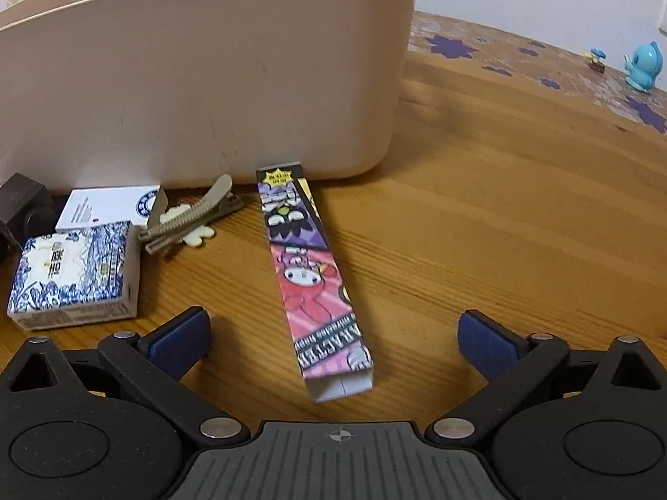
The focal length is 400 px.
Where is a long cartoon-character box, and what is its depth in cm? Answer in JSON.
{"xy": [335, 360], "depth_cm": 12.4}
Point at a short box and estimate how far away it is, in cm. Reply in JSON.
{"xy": [76, 276], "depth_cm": 14.3}
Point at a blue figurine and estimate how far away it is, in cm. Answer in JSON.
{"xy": [643, 63], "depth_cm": 37.2}
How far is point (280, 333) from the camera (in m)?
0.16
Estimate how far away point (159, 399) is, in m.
0.06
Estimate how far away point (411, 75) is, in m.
0.34
